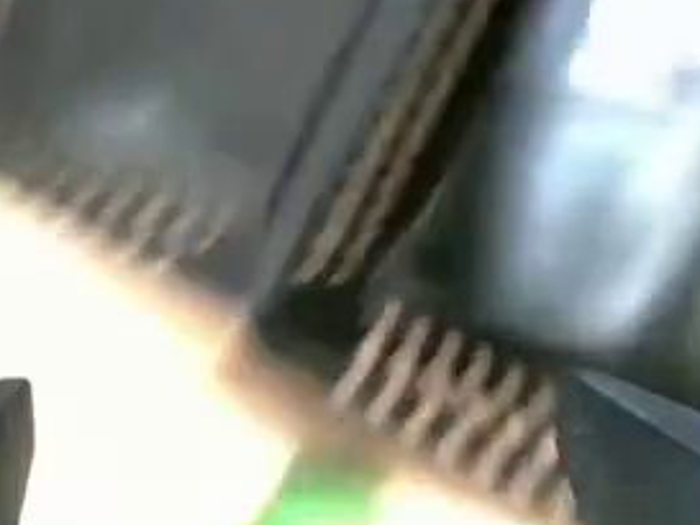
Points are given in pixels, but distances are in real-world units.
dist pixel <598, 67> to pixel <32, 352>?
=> 14.5 cm
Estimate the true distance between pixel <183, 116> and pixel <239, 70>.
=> 1.6 cm
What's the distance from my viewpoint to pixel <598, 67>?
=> 18.3 cm
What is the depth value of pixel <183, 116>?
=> 18.8 cm
